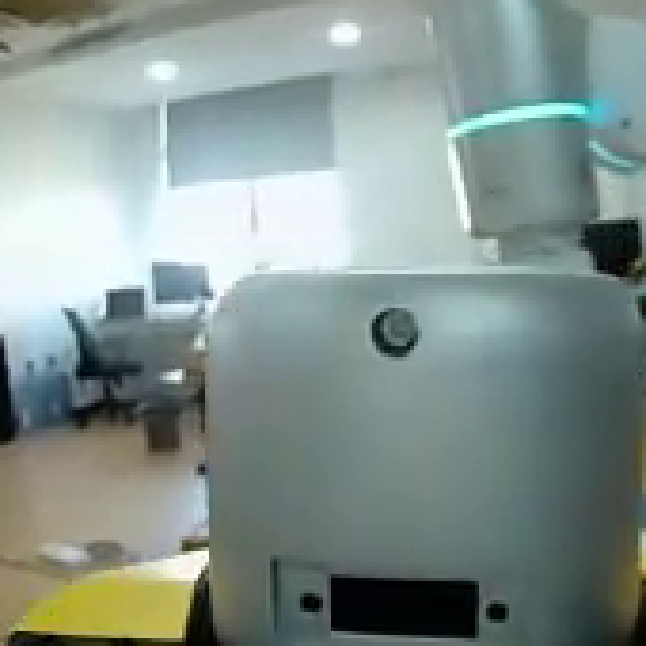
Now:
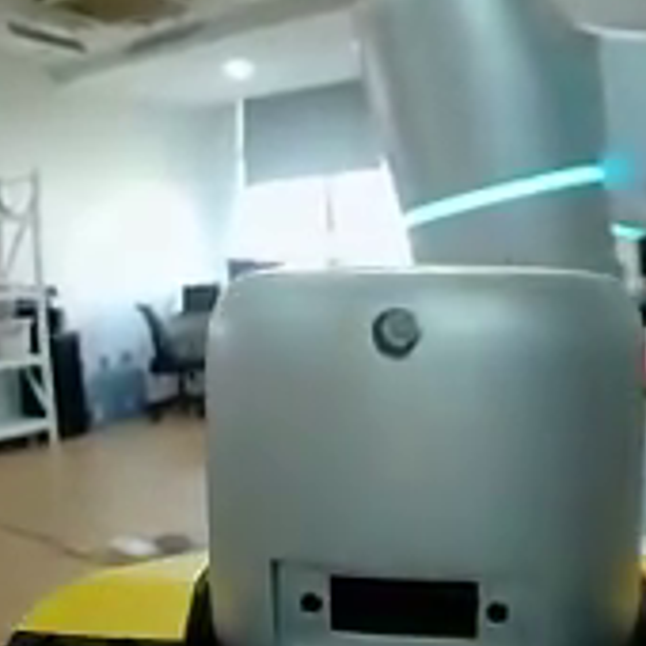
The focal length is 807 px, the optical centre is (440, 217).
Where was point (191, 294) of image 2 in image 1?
[116, 298]
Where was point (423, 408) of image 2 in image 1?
moved
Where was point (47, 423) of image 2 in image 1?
out of view
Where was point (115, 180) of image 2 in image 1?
[40, 183]
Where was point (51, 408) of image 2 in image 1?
out of view
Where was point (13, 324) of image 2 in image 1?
out of view
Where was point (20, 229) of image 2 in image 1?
out of view
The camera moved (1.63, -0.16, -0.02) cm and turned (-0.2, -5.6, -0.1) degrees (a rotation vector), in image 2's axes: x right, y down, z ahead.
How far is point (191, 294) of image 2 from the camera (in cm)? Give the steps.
Same point in image 1: (116, 298)
Lens distortion: too large to triangulate
Estimated depth ~ 576.2 cm
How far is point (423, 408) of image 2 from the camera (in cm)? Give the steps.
Same point in image 1: it moved, so can't triangulate
Estimated depth ~ 7.5 cm
